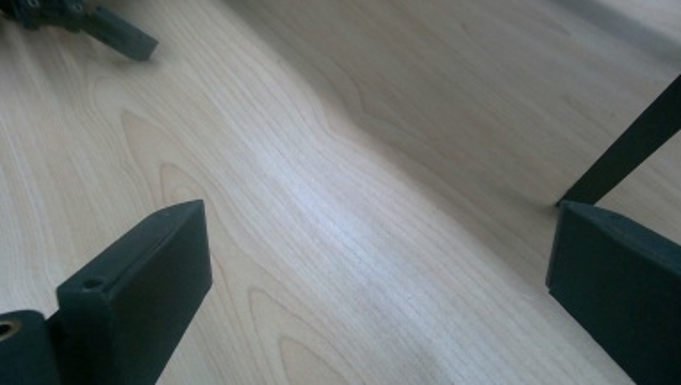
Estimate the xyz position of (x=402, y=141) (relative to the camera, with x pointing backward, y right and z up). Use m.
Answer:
(-0.214, 0.034, 0.028)

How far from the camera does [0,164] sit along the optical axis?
0.776 feet

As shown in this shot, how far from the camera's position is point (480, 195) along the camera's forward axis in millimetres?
194

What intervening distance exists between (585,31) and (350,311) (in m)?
0.239

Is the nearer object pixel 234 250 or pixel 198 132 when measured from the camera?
pixel 234 250

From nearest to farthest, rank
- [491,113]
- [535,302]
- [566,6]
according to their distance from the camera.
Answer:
[535,302]
[491,113]
[566,6]

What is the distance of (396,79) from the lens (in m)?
0.240

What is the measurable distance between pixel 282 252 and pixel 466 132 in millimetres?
119

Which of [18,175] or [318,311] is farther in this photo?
[18,175]

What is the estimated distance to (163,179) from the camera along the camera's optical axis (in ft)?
0.714

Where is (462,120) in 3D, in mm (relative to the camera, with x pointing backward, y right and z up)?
(-219, 69, 41)

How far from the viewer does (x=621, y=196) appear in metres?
0.190

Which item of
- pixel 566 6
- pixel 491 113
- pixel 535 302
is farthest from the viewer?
pixel 566 6

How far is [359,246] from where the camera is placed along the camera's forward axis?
18.5cm

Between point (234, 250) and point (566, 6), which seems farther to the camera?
point (566, 6)

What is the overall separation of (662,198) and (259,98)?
0.223 meters

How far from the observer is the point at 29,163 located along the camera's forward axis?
23.6 centimetres

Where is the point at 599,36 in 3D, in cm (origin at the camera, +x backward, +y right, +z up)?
(-24.9, 16.9, 10.2)

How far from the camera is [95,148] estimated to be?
0.777 ft

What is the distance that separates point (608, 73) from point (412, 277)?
0.590ft

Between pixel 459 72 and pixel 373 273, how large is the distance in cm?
14.1

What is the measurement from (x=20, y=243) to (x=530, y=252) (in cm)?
26.2

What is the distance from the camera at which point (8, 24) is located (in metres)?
0.307
